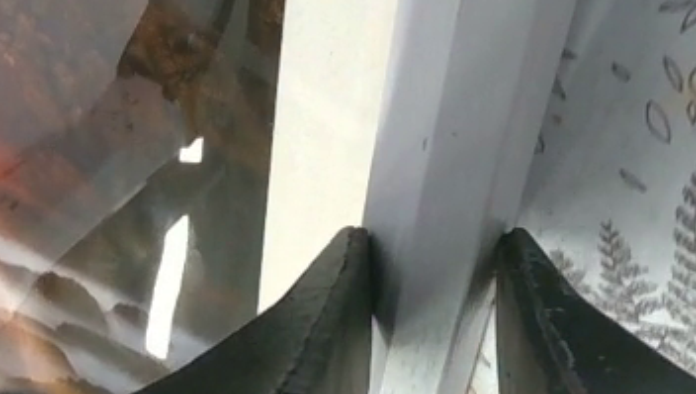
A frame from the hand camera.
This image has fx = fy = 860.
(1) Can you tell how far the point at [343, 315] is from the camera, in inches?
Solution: 4.1 in
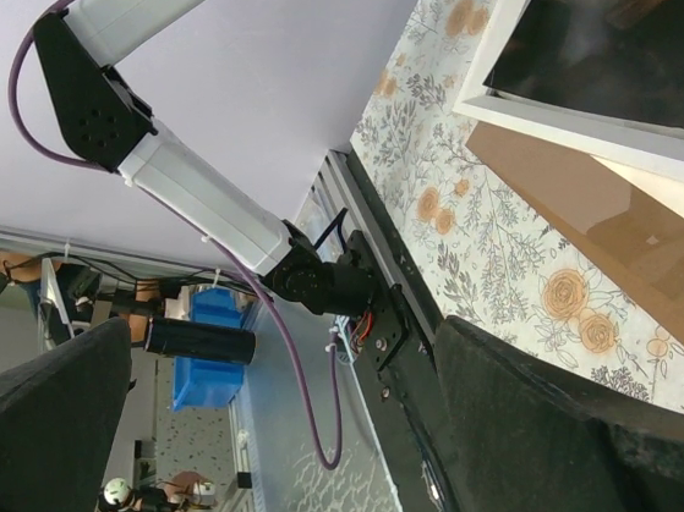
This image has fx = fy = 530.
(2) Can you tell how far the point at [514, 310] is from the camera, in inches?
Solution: 18.2 in
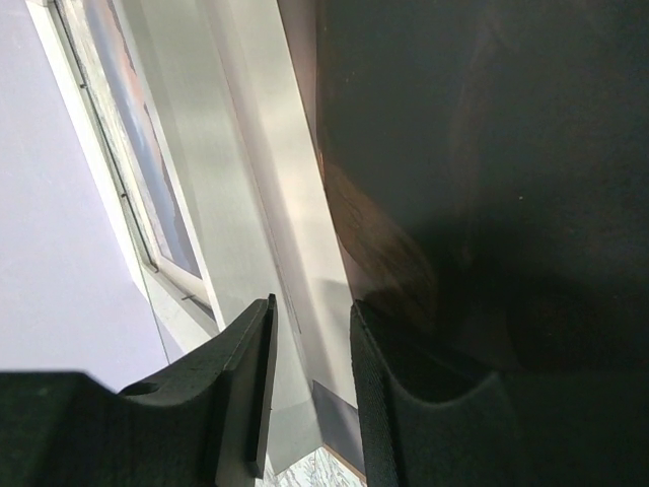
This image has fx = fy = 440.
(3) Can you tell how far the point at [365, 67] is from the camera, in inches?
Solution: 4.1 in
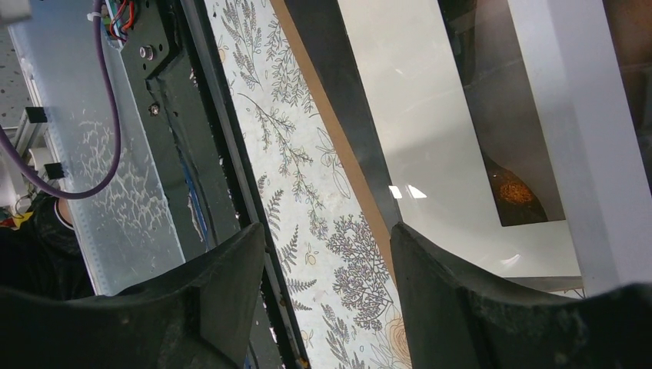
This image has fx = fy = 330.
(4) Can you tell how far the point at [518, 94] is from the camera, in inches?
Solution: 5.6 in
